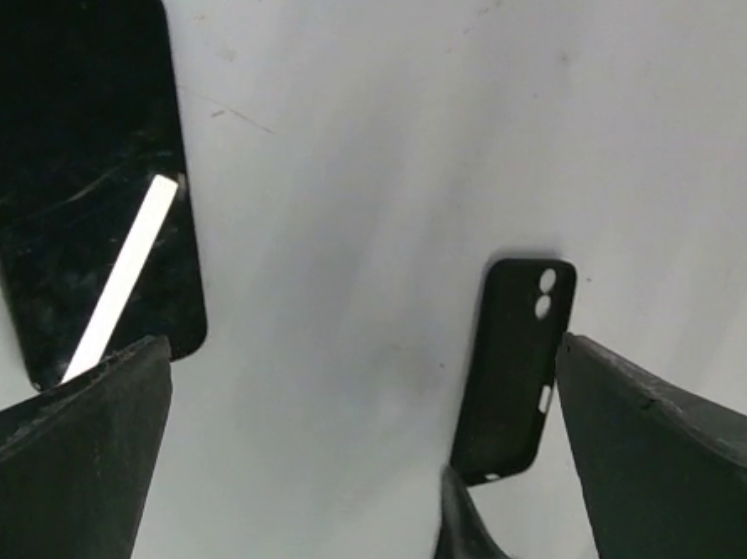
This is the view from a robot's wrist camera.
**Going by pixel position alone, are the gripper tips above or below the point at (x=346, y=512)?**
Above.

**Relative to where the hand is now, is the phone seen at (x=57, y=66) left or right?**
Left.

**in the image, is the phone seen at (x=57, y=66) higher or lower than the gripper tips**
Higher.

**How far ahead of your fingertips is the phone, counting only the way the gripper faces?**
0.11 metres.

